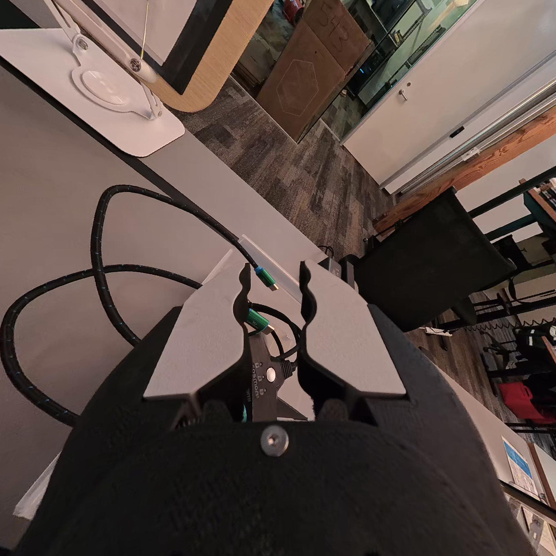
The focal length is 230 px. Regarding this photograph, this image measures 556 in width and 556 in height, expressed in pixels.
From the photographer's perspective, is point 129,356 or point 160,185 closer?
point 129,356

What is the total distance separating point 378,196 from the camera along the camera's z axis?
139.60 inches

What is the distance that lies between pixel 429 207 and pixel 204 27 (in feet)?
2.07

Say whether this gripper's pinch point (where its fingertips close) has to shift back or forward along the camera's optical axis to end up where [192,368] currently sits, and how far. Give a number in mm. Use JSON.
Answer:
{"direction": "back", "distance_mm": 75}

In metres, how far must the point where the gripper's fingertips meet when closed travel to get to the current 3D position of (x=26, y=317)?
0.27

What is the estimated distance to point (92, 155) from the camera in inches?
13.25

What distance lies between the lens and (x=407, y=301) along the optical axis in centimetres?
85.7

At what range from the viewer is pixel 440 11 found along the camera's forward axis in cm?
377.7

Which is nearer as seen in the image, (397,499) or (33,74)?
(397,499)

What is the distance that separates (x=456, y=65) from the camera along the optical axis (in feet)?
8.77

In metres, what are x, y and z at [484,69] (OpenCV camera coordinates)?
(2.344, -2.364, 2.643)

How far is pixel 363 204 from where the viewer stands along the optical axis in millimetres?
3043

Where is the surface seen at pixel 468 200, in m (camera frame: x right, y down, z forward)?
(3.198, -1.306, 3.918)

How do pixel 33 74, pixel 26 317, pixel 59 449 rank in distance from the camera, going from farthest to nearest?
pixel 33 74 → pixel 26 317 → pixel 59 449

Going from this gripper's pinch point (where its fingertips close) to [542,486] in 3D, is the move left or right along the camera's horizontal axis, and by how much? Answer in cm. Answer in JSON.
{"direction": "right", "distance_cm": 109.5}

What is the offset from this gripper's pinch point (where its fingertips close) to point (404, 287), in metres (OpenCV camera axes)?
(0.442, 0.041, 0.667)

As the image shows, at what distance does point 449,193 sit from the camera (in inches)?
24.19

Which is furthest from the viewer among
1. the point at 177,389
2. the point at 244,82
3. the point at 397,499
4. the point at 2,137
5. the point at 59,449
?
the point at 244,82

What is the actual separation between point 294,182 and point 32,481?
7.358 feet

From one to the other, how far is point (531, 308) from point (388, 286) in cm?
251.2

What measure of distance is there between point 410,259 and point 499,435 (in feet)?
2.68

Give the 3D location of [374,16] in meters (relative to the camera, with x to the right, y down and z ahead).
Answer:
(1.825, -4.938, 4.407)

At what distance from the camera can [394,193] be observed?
421.9cm

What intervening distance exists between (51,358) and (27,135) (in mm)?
283

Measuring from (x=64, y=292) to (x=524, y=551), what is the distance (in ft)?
1.15

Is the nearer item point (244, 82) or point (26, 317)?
point (26, 317)

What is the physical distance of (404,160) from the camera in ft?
11.47
